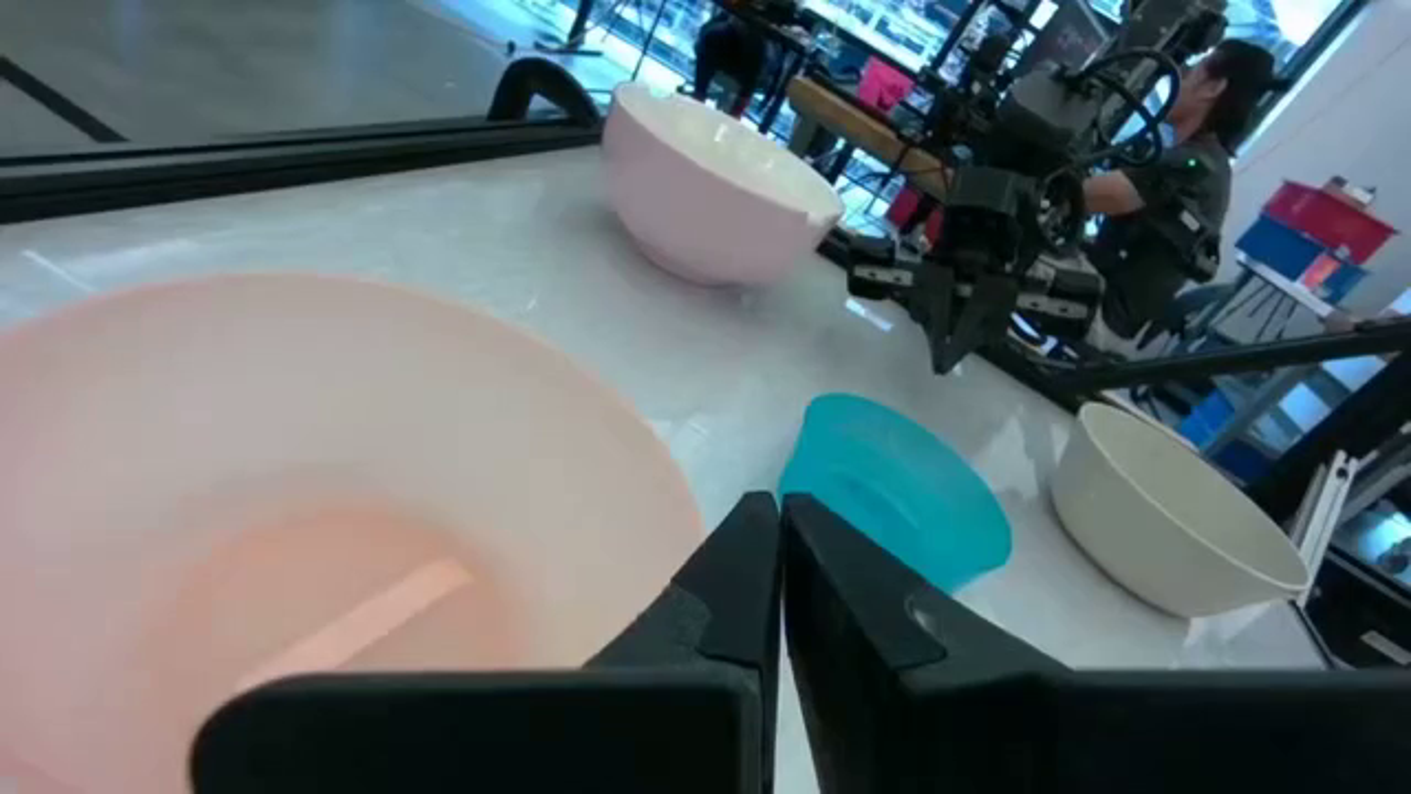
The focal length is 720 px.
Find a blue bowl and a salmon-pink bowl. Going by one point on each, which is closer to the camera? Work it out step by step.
Blue bowl: at (874, 466), depth ~ 42.6 cm
Salmon-pink bowl: at (331, 484), depth ~ 25.6 cm
Compare the depths: 25.6 < 42.6
Closer to the camera: salmon-pink bowl
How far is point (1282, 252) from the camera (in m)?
3.411
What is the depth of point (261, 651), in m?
0.202
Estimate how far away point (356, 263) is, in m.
0.385
